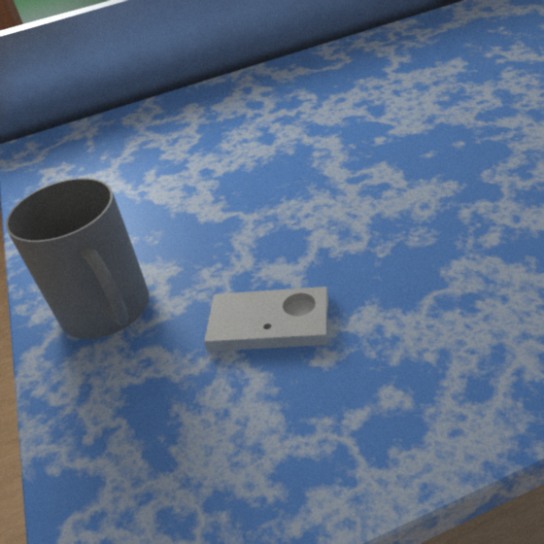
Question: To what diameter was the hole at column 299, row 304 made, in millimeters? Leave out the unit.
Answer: 26

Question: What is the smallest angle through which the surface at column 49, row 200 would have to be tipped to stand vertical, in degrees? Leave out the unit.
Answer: 0

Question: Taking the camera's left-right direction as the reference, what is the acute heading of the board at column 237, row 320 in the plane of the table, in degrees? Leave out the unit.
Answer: 4

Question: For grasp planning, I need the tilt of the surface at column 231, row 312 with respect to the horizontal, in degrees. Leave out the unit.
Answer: 0

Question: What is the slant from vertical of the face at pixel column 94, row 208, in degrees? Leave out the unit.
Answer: 0

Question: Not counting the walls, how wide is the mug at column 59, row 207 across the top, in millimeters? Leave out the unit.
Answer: 81

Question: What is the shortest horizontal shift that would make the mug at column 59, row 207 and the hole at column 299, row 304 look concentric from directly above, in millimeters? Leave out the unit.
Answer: 178

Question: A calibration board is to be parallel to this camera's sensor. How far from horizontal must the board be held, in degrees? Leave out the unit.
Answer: 50

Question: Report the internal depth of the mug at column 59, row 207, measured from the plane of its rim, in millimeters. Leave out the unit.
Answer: 100

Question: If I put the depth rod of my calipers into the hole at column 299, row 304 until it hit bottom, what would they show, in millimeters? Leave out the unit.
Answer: 8

